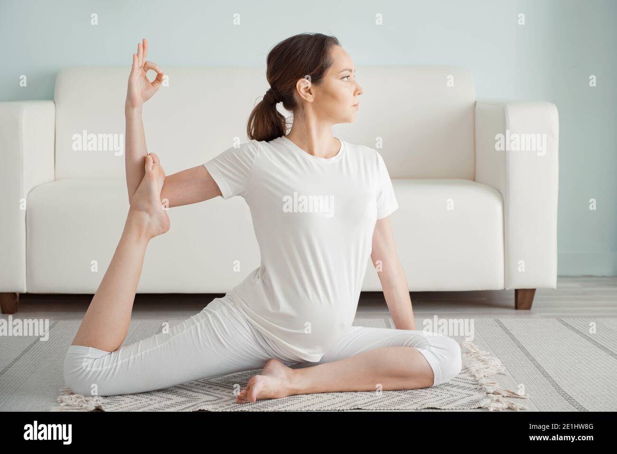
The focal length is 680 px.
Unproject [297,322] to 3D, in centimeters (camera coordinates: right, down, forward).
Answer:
(-2, 20, 140)

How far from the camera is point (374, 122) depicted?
271 centimetres

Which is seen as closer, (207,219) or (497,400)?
(497,400)

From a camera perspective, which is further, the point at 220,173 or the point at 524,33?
the point at 524,33

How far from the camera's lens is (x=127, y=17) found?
9.31 feet

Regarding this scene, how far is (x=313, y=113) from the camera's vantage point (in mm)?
1454

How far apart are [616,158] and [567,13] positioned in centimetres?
65

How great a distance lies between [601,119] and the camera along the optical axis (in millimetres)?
2900

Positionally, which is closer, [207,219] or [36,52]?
[207,219]

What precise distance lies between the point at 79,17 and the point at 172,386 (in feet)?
6.31

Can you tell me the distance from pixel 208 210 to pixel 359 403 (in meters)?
1.01

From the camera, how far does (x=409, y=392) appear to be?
1.47 m

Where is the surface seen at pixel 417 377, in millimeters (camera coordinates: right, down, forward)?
(236, 325, 1463)

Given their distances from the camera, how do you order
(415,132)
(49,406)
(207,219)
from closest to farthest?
(49,406) < (207,219) < (415,132)

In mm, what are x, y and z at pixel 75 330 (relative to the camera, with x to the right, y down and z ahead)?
(-700, 312, 2031)

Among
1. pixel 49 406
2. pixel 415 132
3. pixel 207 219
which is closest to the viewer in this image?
pixel 49 406

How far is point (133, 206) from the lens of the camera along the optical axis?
56.6 inches

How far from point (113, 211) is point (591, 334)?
1.52m

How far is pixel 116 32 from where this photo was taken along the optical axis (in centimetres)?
284

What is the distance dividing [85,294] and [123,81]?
0.84 metres

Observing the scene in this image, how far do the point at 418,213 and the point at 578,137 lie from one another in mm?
1109

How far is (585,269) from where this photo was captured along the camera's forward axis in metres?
2.94

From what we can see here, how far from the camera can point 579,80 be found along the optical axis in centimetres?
289
